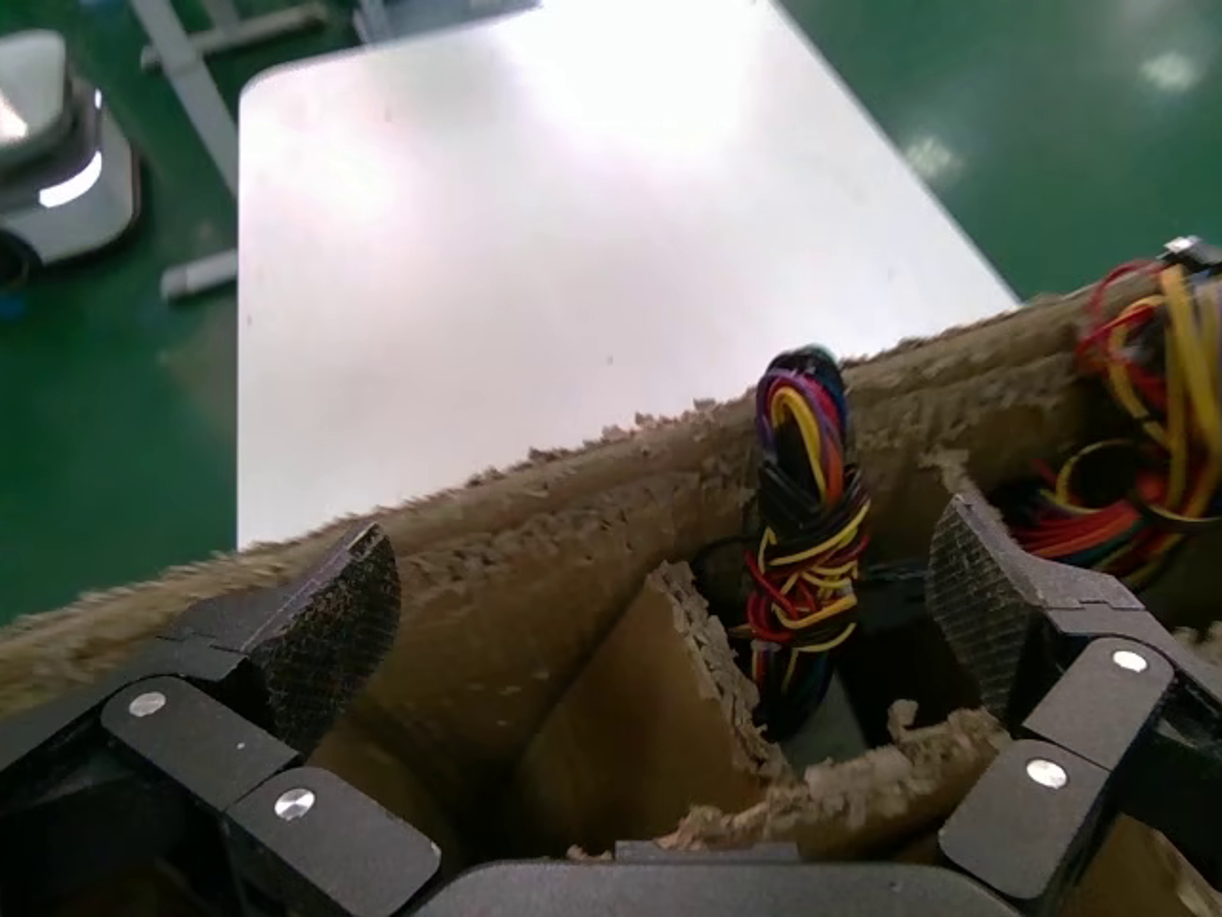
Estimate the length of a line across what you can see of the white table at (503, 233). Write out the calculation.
Actual size ≈ 58.9 cm
Edge pixels: (239, 317), (869, 117)
Size in pixels = sqrt((869 - 239)^2 + (317 - 117)^2) = 661 px
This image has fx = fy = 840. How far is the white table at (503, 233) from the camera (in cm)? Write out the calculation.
Depth = focal length * actual size / size in pixels = 840 * 58.9 / 661 = 74.9 cm
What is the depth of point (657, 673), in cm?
25.8
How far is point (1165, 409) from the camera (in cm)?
22.3
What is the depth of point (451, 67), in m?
0.893
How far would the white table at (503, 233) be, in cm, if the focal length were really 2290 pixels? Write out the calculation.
Depth = focal length * actual size / size in pixels = 2290 * 58.9 / 661 = 204.1 cm
